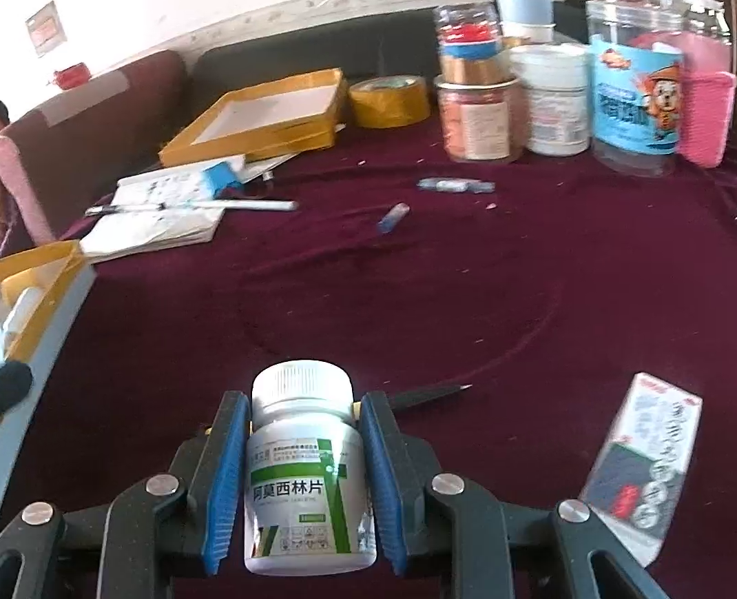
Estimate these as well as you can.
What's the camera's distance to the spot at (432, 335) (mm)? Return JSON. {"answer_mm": 240}
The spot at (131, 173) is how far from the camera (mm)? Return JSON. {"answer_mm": 1348}
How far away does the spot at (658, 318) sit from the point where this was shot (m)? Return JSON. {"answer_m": 0.216}
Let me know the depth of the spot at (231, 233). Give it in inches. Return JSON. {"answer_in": 14.5}
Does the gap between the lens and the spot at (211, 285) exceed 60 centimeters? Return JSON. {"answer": false}
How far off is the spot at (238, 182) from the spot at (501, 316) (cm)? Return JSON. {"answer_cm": 30.7}
